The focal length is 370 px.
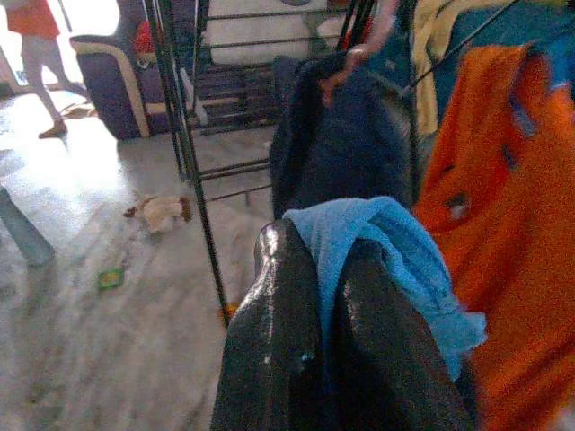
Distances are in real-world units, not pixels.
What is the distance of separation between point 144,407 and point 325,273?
0.948m

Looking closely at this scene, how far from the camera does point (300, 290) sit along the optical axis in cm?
6.5

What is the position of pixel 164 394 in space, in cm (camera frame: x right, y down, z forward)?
(-29.5, 42.4, 86.0)

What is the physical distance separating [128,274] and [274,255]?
1.191 metres

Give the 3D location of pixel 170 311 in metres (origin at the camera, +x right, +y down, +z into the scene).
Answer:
(-0.339, 0.273, 1.034)

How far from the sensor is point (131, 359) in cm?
92.6

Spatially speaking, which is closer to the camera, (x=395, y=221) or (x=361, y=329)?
(x=361, y=329)

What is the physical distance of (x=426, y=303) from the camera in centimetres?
9.6

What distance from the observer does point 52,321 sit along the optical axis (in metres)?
1.012

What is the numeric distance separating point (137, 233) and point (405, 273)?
1.322m

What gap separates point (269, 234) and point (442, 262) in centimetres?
4.6

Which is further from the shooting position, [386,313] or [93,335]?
[93,335]

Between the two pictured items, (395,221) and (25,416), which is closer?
(395,221)

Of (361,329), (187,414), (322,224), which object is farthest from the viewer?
(187,414)

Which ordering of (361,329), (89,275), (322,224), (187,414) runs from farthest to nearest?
(89,275), (187,414), (322,224), (361,329)

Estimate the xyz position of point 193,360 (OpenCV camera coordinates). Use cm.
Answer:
(-24.3, 36.7, 92.0)

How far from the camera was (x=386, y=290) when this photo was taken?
6.5cm

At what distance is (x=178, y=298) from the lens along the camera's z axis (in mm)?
1067

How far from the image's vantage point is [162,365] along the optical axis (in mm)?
912

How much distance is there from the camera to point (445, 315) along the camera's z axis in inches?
3.86

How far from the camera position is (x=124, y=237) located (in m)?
1.267

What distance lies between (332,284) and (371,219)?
0.023 meters
